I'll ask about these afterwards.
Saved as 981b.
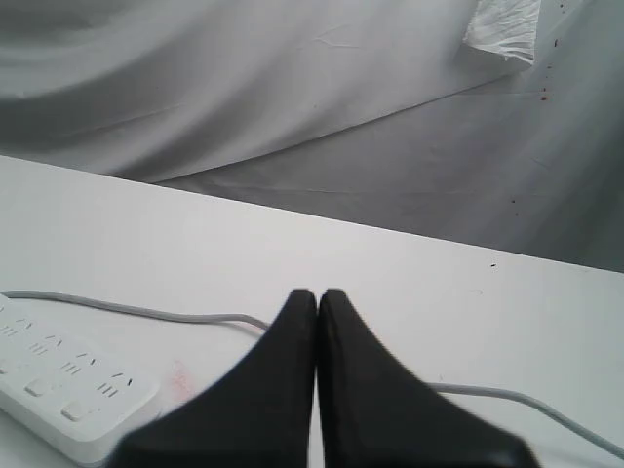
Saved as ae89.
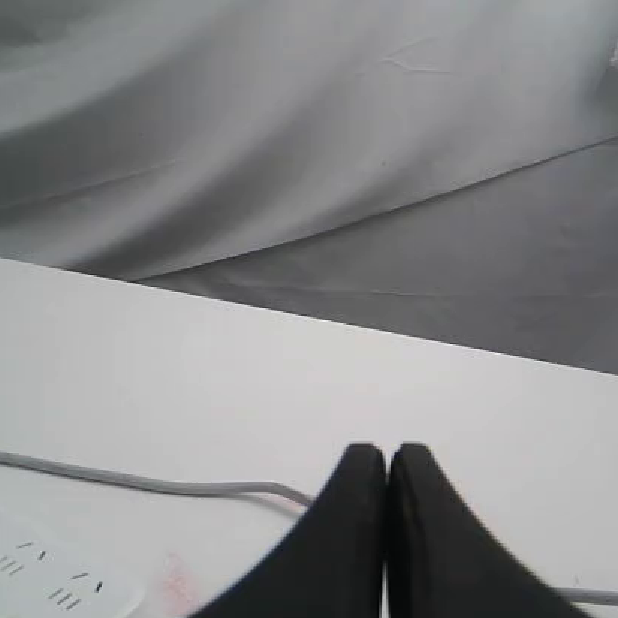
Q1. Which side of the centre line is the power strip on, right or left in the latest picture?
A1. left

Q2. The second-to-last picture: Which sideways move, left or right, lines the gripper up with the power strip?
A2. left

